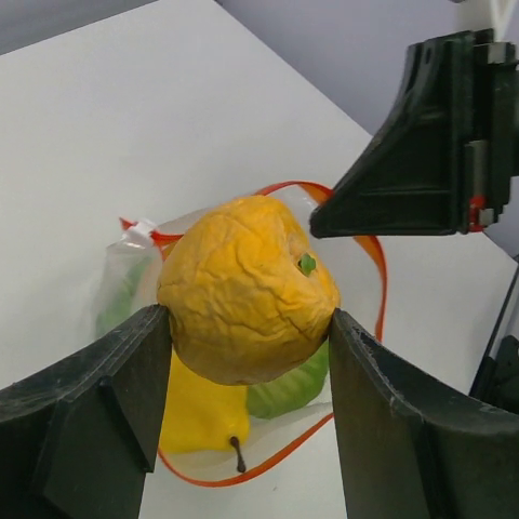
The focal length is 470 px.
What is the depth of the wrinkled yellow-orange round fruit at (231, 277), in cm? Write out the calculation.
Real size ≈ 5.2 cm
Endpoints: (198, 220), (286, 370)
Size in pixels = √((286 − 198)² + (370 − 220)²) = 174 px
Depth = focal length × real size ÷ size in pixels = 470 × 5.2 ÷ 174 = 14.0 cm
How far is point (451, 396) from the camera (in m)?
0.08
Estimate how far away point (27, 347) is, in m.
0.41
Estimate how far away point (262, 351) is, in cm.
13.5
